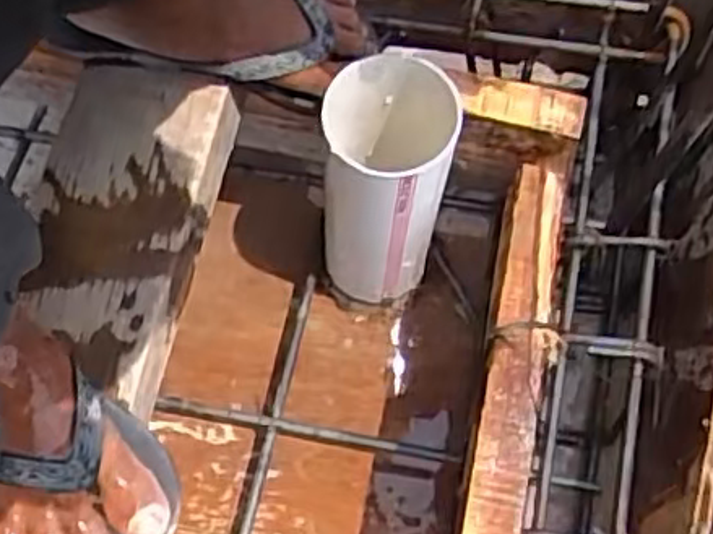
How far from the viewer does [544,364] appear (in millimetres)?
665

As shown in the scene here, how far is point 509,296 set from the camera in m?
0.681

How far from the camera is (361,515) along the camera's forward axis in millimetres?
813

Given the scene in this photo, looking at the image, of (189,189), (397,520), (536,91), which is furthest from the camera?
(397,520)

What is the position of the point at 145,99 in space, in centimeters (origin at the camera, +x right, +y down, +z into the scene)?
(-14.4, -11.4, 65.7)

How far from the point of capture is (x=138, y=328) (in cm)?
60.4

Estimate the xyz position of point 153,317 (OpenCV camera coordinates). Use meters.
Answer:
(-0.128, 0.032, 0.606)

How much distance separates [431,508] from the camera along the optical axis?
0.810m

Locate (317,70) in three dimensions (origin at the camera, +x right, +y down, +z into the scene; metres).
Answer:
(-0.027, -0.134, 0.661)

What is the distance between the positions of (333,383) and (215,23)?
1.158 feet

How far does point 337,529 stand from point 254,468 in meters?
0.086

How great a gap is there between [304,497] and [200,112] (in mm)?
346

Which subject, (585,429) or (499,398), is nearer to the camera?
(499,398)

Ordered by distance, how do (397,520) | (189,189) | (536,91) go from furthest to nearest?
1. (397,520)
2. (536,91)
3. (189,189)

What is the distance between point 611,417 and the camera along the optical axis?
81.0 cm

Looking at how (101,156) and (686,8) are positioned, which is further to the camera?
(686,8)

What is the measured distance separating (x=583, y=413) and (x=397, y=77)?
0.350 metres

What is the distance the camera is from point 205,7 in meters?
0.609

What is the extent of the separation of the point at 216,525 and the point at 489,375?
0.981 ft

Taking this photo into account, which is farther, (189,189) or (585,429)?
(585,429)

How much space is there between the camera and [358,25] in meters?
0.687

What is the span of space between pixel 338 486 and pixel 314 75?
353 millimetres

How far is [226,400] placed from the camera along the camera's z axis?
0.846m
